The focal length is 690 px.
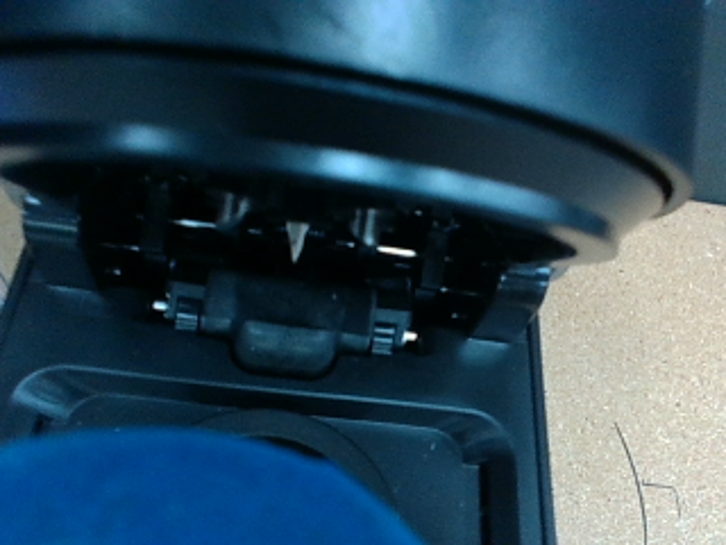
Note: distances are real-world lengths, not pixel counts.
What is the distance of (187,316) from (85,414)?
0.095 ft

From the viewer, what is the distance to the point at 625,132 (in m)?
0.068

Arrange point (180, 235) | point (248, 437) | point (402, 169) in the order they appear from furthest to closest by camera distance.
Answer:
1. point (180, 235)
2. point (248, 437)
3. point (402, 169)

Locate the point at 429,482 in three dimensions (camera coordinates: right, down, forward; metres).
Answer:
(0.012, 0.046, 0.152)

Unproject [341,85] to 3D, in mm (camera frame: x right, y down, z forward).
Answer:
(-3, -16, 59)

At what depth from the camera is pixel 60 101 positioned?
6.3 cm

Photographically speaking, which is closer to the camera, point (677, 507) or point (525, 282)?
point (525, 282)

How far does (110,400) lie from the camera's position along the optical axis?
0.149 meters

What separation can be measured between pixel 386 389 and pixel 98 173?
73mm

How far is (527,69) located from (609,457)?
428 mm

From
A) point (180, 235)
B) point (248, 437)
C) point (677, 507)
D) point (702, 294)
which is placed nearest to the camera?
point (248, 437)

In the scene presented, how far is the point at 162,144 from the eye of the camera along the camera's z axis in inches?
2.44

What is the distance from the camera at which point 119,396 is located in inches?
5.90

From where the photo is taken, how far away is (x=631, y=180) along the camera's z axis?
0.076m

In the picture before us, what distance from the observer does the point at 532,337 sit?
0.539 feet

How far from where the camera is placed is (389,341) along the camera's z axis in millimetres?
155

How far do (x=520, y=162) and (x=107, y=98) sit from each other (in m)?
0.038

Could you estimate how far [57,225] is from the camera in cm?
13.6

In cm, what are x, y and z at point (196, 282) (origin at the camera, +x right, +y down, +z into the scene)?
(-3.7, 0.2, 14.4)

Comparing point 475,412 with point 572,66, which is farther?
point 475,412

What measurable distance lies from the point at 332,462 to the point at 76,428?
0.176 ft

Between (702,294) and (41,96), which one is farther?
(702,294)

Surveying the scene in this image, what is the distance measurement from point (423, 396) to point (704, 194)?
47.4 centimetres
